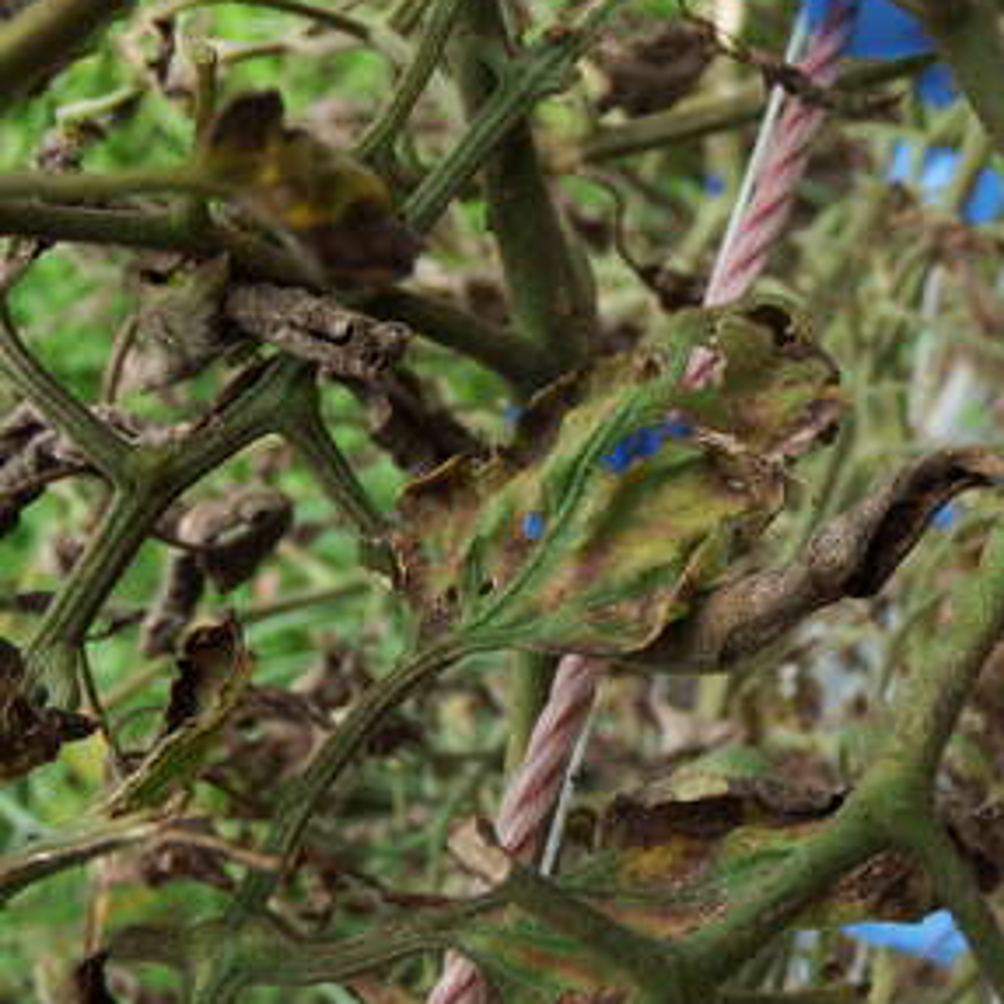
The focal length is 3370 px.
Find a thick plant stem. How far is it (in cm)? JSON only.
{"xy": [512, 169], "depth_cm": 63.5}
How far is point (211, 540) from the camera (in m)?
0.631
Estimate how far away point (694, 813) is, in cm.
53.2
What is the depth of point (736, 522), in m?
0.532
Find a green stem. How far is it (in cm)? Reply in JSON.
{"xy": [425, 43], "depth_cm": 56.3}
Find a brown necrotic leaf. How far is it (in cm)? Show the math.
Pixel: (620, 488)
Edges: (428, 613), (827, 362)
Apparent size = √((827 − 428)² + (613 − 362)²) = 471 px
Real size ≈ 7.6 cm
Depth = focal length × real size / apparent size = 3370 × 7.6 / 471 = 54.4 cm
